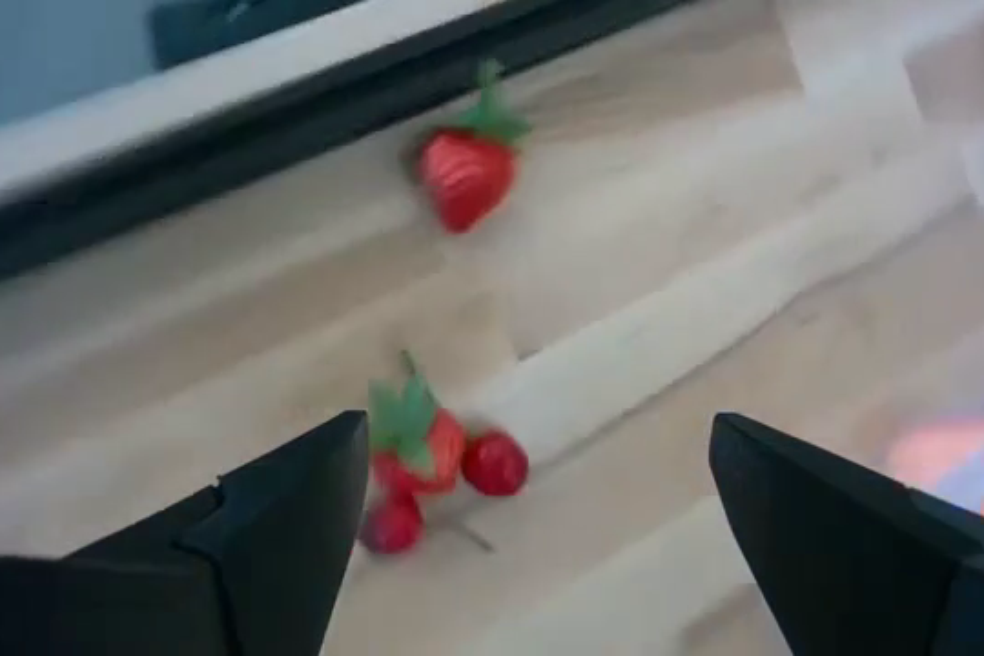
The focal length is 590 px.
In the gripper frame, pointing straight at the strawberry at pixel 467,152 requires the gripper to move up.
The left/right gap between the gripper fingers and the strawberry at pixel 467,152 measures 0.7 in left.
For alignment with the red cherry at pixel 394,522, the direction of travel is left.
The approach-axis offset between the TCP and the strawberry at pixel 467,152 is 4.9 in.
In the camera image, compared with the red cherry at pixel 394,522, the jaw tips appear higher.
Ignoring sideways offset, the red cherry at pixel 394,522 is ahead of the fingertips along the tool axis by 3.2 in.
